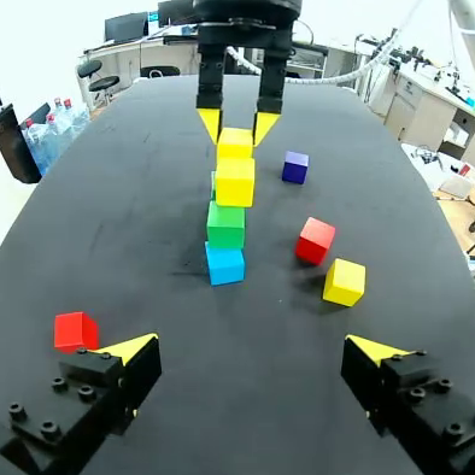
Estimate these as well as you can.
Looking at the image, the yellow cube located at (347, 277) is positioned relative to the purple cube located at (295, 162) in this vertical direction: down.
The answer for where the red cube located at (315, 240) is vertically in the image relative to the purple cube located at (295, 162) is down.
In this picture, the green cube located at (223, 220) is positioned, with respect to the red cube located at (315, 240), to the left.
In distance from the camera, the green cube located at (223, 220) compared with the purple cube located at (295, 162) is closer.
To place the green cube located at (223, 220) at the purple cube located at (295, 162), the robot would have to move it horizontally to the right in the image.
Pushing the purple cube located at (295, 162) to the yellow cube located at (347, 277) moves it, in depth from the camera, closer
